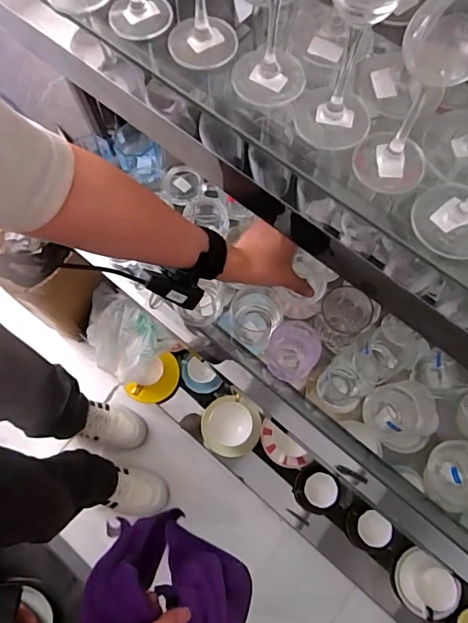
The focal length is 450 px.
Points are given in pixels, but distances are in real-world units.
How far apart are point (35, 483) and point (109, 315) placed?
40.5 cm

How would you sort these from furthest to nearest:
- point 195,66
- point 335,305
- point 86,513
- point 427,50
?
point 86,513 → point 335,305 → point 195,66 → point 427,50

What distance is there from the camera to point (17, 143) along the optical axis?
286mm

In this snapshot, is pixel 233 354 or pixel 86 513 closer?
pixel 233 354

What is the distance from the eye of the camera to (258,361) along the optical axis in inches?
27.53

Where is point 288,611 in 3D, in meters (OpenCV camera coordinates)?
(0.125, 0.692, 1.043)

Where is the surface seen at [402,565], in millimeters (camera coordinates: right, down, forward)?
(377, 569, 1011)

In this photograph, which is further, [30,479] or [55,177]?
[30,479]

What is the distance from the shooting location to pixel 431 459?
63.7 cm

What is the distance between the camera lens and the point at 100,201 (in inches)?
14.87

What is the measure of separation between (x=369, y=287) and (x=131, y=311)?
75.7cm

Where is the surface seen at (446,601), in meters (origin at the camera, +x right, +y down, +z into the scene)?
(0.439, 0.597, 0.932)

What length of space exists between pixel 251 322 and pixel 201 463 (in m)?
0.845

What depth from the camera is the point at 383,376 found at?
67.1 centimetres

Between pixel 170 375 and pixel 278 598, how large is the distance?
0.589m

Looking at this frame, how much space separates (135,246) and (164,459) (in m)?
1.103

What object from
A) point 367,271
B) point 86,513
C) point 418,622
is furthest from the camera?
point 86,513

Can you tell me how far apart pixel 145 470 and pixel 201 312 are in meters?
0.666

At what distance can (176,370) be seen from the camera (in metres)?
1.169

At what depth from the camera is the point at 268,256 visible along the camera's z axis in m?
0.518

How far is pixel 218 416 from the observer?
1.087m

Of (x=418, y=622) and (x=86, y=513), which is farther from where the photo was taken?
(x=86, y=513)

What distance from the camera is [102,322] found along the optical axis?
3.480 feet
